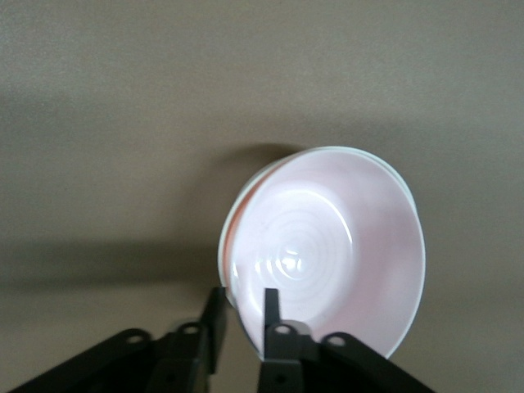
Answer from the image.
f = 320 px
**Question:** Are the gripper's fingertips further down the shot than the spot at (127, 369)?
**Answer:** No.

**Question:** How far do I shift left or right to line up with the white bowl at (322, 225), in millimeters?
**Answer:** 46 mm to the right, roughly.

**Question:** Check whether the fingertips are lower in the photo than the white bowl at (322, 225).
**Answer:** Yes.

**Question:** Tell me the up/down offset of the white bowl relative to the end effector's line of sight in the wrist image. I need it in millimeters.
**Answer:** Just 44 mm up.

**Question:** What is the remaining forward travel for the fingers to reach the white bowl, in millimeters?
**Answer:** 34 mm along the approach axis.

